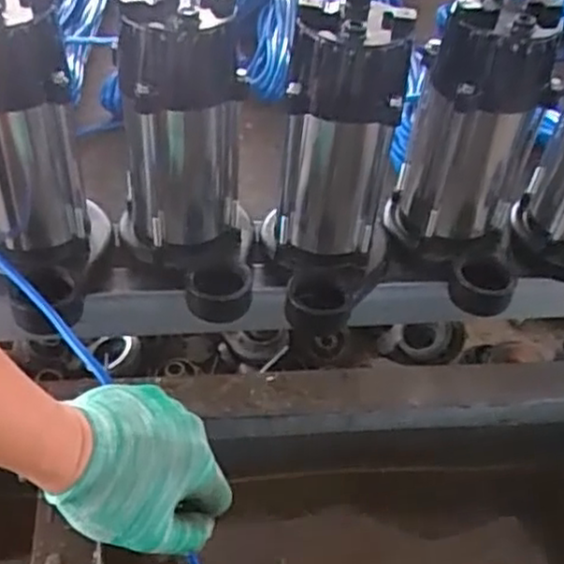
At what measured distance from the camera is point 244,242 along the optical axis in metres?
0.640

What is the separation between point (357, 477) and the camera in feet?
2.151

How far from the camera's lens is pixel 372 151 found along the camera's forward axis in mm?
544

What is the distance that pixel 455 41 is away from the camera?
54.6cm

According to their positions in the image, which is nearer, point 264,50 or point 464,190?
point 464,190

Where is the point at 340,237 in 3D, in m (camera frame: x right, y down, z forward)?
(0.051, -0.038, 0.610)

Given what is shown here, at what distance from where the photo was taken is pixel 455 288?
618 mm

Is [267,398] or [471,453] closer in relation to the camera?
[267,398]

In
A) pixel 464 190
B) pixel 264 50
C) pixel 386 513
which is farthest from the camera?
pixel 264 50

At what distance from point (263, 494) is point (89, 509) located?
264mm

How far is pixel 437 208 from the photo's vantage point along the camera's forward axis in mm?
628

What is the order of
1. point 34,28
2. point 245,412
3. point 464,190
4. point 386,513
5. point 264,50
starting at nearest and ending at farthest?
point 34,28
point 245,412
point 464,190
point 386,513
point 264,50

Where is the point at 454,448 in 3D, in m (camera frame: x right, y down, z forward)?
(0.153, 0.149, 0.626)

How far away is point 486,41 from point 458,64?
0.026 meters

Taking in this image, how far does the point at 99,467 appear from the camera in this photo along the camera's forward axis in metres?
0.420

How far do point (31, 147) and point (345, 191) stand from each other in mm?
246

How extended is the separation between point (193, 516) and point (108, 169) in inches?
15.13

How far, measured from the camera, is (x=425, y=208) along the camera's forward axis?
0.642 metres

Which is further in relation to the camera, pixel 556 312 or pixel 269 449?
pixel 556 312

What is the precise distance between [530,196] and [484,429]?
23.9 cm

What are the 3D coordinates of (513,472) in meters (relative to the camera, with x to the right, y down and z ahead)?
(0.218, 0.179, 0.659)

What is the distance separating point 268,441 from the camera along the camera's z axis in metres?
0.582

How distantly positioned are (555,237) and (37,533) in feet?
1.621
